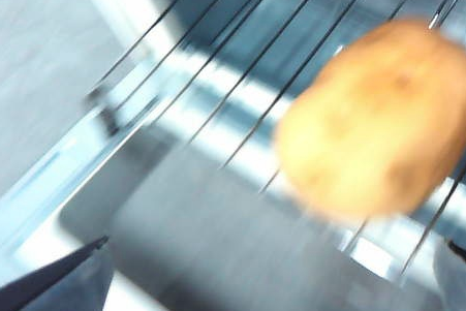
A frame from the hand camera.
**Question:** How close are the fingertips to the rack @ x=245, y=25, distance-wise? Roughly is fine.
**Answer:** 21 cm

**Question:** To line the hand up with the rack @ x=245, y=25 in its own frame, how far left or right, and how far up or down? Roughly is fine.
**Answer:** left: 2 cm, up: 4 cm

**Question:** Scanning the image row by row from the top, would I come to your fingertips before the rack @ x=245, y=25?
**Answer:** no

